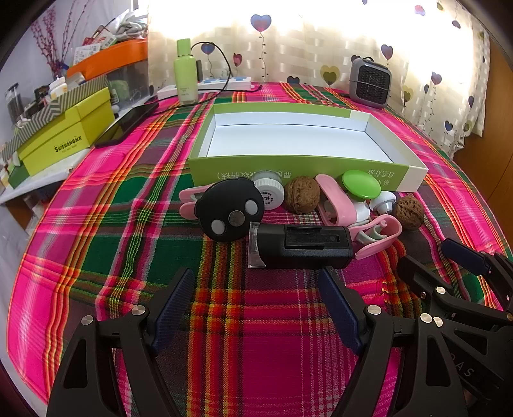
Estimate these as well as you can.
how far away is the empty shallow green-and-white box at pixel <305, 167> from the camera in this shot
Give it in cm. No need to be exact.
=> 15 cm
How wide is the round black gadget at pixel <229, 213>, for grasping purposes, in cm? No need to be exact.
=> 5 cm
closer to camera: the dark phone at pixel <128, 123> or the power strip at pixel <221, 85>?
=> the dark phone
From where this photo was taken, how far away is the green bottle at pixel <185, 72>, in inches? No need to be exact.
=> 12 in
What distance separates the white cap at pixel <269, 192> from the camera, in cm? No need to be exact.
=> 14 cm
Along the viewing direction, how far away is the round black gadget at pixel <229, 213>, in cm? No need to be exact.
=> 13 cm
